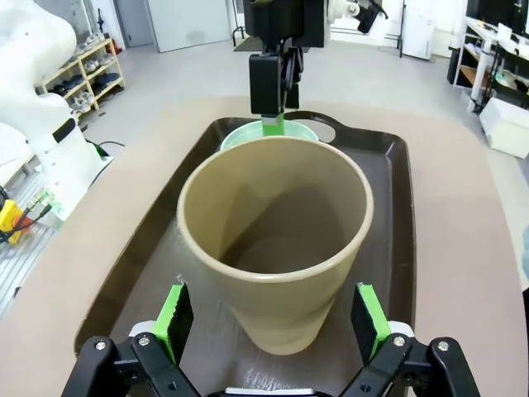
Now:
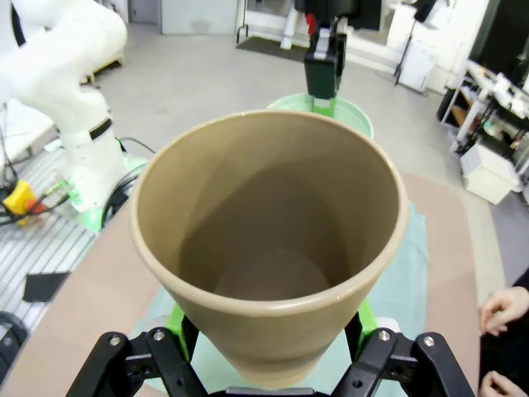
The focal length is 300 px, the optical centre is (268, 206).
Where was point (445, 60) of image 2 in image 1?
[443, 22]
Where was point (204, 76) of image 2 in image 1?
[205, 83]
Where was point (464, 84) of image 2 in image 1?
[467, 41]
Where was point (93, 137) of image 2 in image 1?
[59, 140]
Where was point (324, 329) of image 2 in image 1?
on the gripper
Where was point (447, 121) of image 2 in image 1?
[459, 82]
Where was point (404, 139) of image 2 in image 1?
[418, 107]
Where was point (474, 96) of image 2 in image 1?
[479, 50]
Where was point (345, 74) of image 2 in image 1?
[348, 55]
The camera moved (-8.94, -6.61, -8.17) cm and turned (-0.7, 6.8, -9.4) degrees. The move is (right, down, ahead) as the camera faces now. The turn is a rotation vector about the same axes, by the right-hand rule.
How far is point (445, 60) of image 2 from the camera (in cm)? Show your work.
Match in image 1: (443, 22)
Lens distortion: too large to triangulate
Estimated depth ~ 288.6 cm
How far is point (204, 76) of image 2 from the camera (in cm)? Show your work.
Match in image 1: (205, 83)
Lens distortion: too large to triangulate
Estimated depth ~ 265.0 cm
